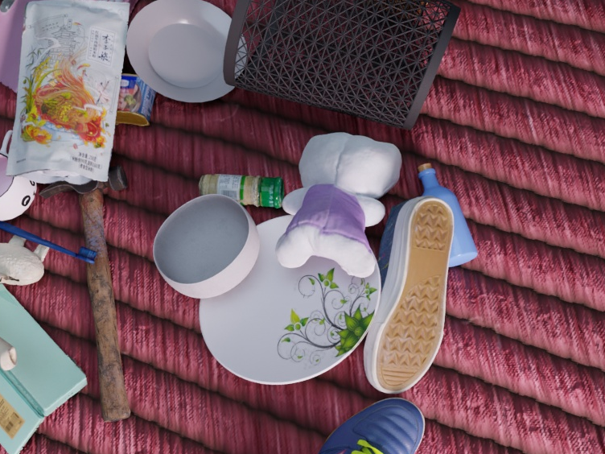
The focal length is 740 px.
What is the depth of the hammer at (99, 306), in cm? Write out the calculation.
Edge pixels: (62, 182), (128, 418)
Real size parallel to the image plane ≈ 31.8 cm
Size in pixels = √((128 − 62)² + (418 − 182)²) = 245 px
Distance from the camera = focal length × real size / size in pixels = 740 × 31.8 / 245 = 96.0 cm
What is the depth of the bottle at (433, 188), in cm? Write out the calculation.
Edge pixels: (428, 163), (465, 263)
Real size parallel to the image plane ≈ 13.3 cm
Size in pixels = √((465 − 428)² + (263 − 163)²) = 107 px
Distance from the camera = focal length × real size / size in pixels = 740 × 13.3 / 107 = 92.0 cm
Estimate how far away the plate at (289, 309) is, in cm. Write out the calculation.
Edge pixels: (207, 346), (376, 263)
Real size parallel to the image plane ≈ 23.0 cm
Size in pixels = √((376 − 207)² + (346 − 263)²) = 188 px
Distance from the camera = focal length × real size / size in pixels = 740 × 23.0 / 188 = 90.5 cm
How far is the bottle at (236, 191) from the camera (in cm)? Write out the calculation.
Edge pixels: (198, 188), (283, 192)
Real size parallel to the image plane ≈ 11.2 cm
Size in pixels = √((283 − 198)² + (192 − 188)²) = 85 px
Distance from the camera = focal length × real size / size in pixels = 740 × 11.2 / 85 = 97.5 cm
